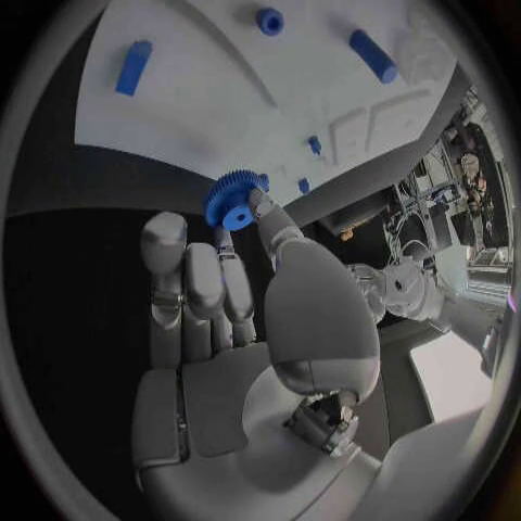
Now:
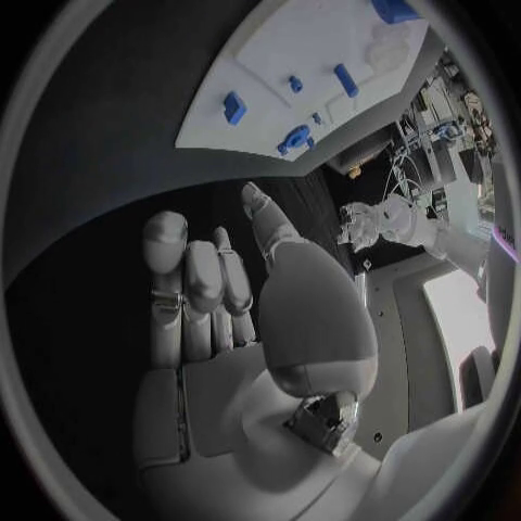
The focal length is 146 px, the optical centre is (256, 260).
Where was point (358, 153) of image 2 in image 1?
[353, 215]
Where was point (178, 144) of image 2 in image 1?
[80, 138]
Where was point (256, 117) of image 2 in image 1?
[207, 108]
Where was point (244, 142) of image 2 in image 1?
[195, 156]
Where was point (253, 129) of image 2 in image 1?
[206, 133]
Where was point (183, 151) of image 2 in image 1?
[97, 151]
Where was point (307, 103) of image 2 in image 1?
[303, 109]
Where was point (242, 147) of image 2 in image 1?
[193, 163]
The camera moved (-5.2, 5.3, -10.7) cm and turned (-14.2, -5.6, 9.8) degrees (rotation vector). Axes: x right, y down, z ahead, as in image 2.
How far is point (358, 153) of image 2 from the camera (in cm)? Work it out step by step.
In image 1: (353, 215)
Lens distortion: too large to triangulate
Depth ≈ 105.3 cm
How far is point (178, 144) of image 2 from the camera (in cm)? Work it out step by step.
In image 1: (80, 138)
Lens distortion: too large to triangulate
Depth ≈ 15.0 cm
